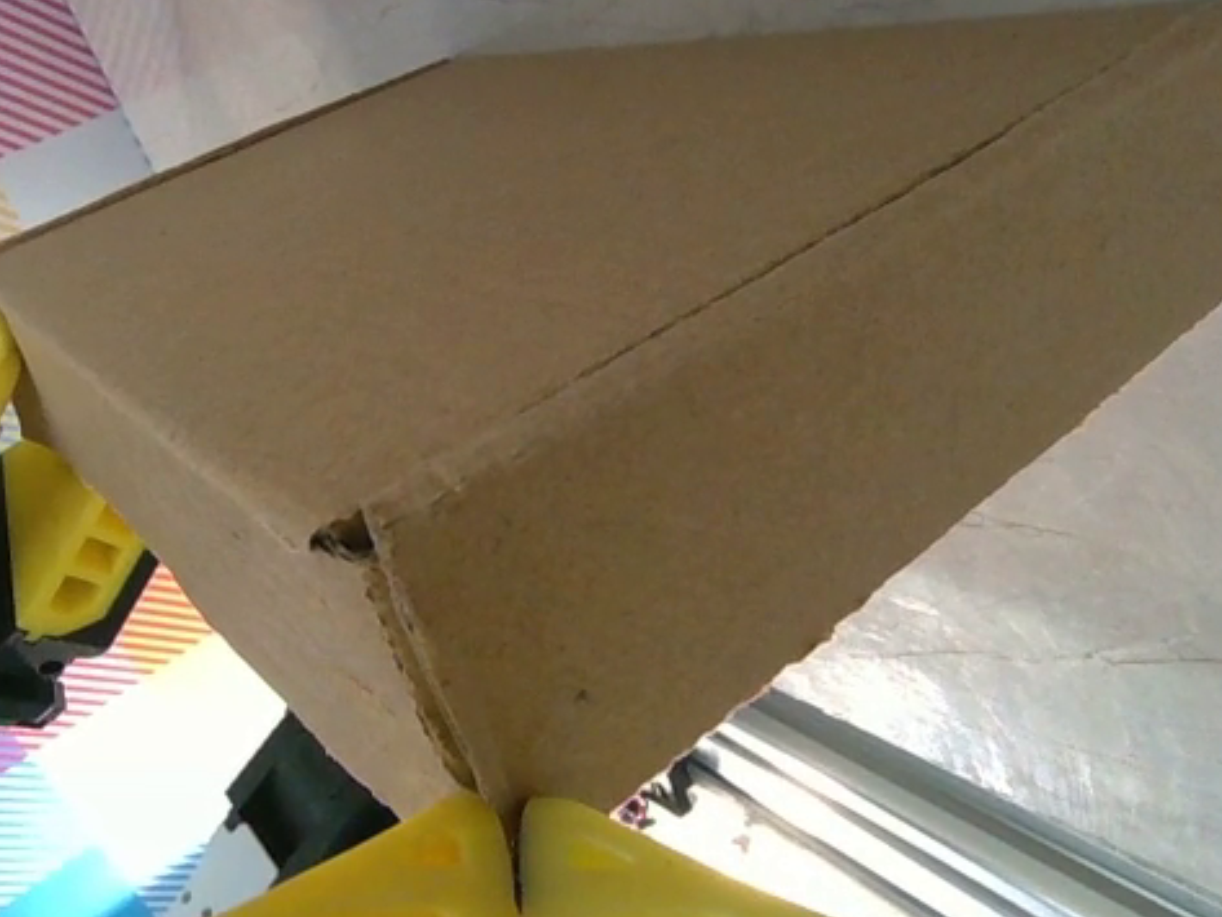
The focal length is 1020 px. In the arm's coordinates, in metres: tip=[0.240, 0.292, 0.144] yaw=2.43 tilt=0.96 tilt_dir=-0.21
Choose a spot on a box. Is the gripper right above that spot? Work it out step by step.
Box: at (525, 388)
Going straight down, the gripper lands at: (786, 635)
Gap right in the image ≈ -0.024 m
Gap up in the image ≈ 0.028 m
Image right, in the arm's axes = (cos(yaw), sin(yaw)) = (cos(2.43), sin(2.43)) = (-0.757, 0.653)
Image up, in the arm's axes = (-sin(yaw), cos(yaw)) = (-0.653, -0.757)
Move = gap right × image right + gap up × image up = -0.024 × (-0.757, 0.653) + 0.028 × (-0.653, -0.757) = (0.000, -0.037) m
Goal = tip + move = (0.240, 0.292) + (0.000, -0.037) = (0.240, 0.255) m
Distance to move = √(0.000² + (-0.037)²) = 0.037 m
Lined up (within 0.02 m)? 0.037 ≥ 0.02, so no
